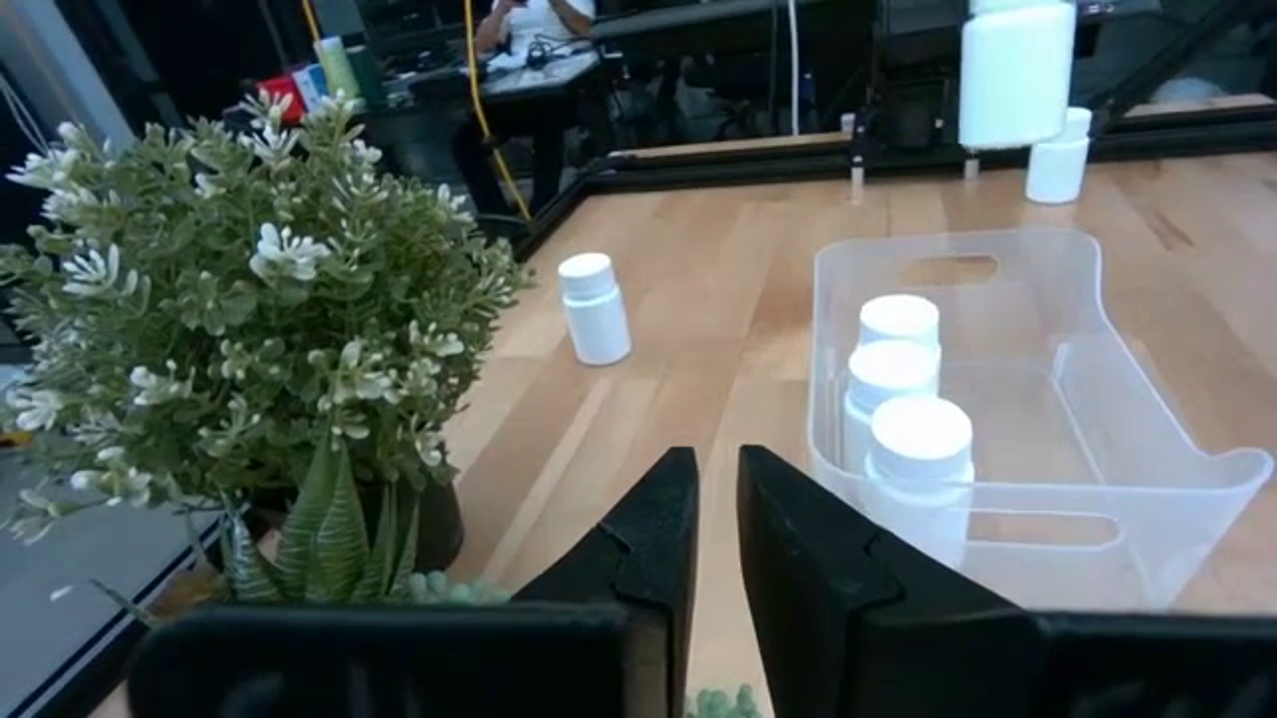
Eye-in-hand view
Prompt: Right or left: which direction should I push the plant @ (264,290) to widen its gap from the photo's centre line?
1: right 2: left
Response: 2

Prompt: Splitting the image down the middle and listing items per half, on which half's list, right or left, does the plant appear?
1: right 2: left
Response: 2

